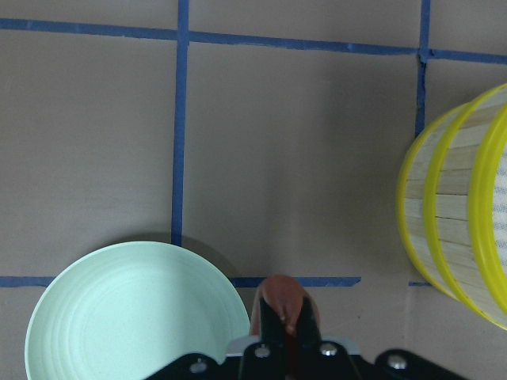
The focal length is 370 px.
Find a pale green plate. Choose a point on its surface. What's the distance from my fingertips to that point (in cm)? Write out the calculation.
Where the fingertips would meet: pixel (284, 323), depth ≈ 16.0 cm
Pale green plate: pixel (136, 305), depth ≈ 35.0 cm
Ahead = object depth − fingertip depth = 35.0 − 16.0 = 19.0 cm
Right of the fingertips ≈ -12.6 cm
Down from the fingertips ≈ 5.1 cm
Total distance = √(ahead² + right² + down²) = √(19.0² + (-12.6)² + 5.1²) = 23.4 cm
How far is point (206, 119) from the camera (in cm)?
35.8
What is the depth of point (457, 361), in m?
0.393
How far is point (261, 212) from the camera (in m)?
0.365
